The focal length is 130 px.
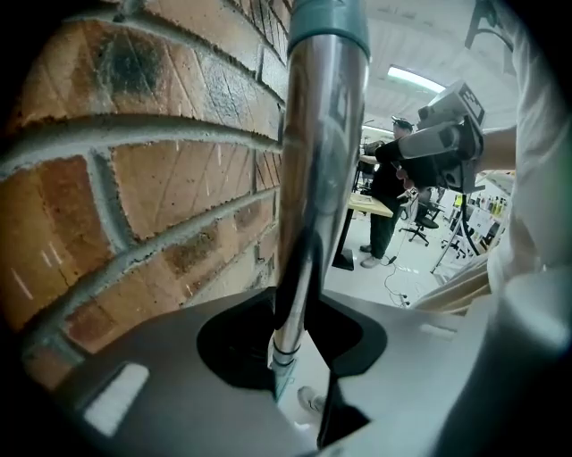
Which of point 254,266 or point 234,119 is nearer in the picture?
point 234,119

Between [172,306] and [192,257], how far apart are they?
4.0 centimetres

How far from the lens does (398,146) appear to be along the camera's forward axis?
0.11 meters

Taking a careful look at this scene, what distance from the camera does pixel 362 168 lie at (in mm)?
2786

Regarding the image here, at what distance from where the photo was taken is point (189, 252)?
0.08 meters

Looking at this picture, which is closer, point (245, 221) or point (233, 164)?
point (233, 164)

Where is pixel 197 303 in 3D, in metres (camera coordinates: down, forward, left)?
(0.067, 0.093, 0.077)

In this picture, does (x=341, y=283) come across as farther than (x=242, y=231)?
Yes

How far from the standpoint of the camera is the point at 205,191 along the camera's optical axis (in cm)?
8.5

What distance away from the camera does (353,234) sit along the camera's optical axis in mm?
2099

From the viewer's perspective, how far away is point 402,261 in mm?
1518

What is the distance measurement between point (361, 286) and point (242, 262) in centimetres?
139.8

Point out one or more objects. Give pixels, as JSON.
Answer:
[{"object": "teal cap", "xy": [330, 23]}, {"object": "person", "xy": [382, 234]}]

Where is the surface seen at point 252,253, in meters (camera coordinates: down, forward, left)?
(0.040, 0.176, 0.047)

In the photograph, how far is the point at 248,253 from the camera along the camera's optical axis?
166 millimetres

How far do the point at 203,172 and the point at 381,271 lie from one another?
5.971 ft

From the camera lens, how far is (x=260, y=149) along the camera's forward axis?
137 mm

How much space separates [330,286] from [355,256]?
0.65 metres
